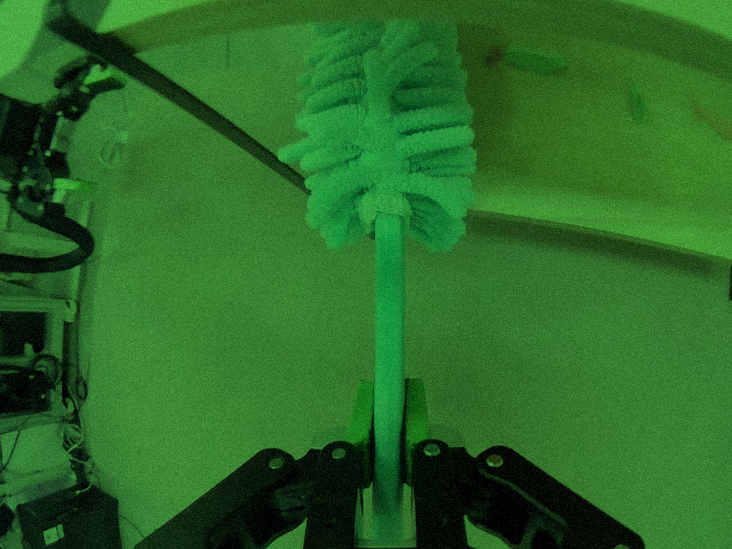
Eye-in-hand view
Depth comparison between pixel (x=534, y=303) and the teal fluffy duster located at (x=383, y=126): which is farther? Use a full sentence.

Of pixel (x=534, y=303) and the teal fluffy duster located at (x=383, y=126), the more remote from the camera is pixel (x=534, y=303).

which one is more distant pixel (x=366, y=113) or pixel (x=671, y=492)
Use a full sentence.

Between pixel (x=671, y=492) and pixel (x=366, y=113), the one that lies farther from the camera is pixel (x=671, y=492).

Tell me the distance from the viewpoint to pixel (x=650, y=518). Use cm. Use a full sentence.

The distance from the camera to pixel (x=650, y=518) is 32.0cm.

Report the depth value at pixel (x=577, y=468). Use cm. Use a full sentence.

The depth of pixel (x=577, y=468) is 34.8cm.

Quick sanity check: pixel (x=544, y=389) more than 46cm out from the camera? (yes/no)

No

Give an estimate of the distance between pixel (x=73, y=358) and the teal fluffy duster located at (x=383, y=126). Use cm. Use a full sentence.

The real-world distance between pixel (x=73, y=358) and the teal fluffy duster located at (x=383, y=126) is approximately 218.4cm.

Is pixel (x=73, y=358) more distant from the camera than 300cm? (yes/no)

No

